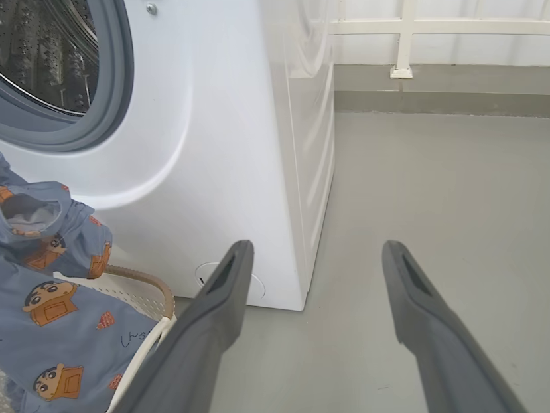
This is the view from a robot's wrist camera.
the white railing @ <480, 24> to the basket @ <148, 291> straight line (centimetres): 105.0
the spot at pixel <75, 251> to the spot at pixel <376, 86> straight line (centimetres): 90.8
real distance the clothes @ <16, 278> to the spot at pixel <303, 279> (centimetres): 31.4
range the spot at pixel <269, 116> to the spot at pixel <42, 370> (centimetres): 34.0
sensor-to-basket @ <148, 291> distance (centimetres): 46.7
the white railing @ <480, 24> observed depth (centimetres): 85.4
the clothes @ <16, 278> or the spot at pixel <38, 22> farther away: spot at pixel <38, 22>
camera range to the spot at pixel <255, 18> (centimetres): 22.9
